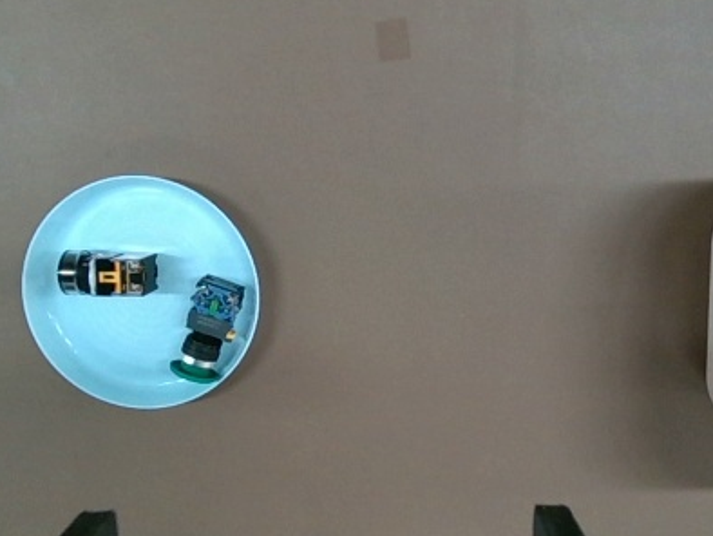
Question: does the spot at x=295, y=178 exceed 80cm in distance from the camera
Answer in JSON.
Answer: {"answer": false}

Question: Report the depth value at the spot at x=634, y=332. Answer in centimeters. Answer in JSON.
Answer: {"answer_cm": 55.6}

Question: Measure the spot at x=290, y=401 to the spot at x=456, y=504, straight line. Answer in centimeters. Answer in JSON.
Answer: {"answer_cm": 16.4}

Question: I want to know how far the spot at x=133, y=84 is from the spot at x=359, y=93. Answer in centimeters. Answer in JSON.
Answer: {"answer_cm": 17.5}

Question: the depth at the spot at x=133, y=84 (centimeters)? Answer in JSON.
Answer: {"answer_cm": 54.1}

